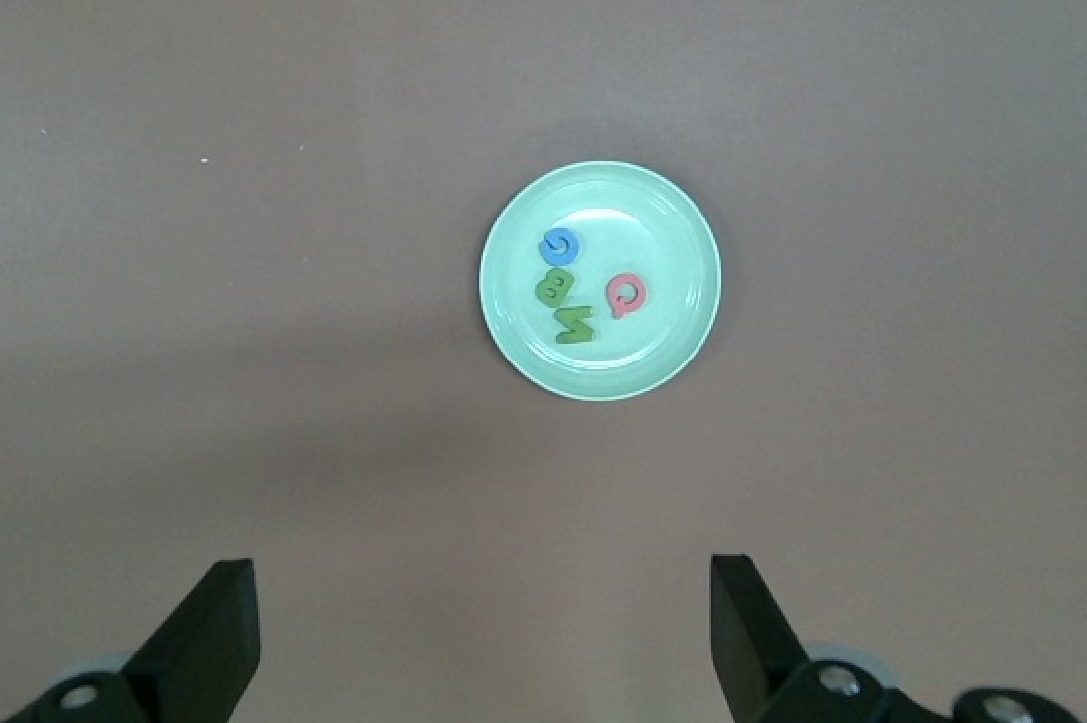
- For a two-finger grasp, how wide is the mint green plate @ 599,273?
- 0.197 meters.
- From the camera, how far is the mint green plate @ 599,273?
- 0.647 meters.
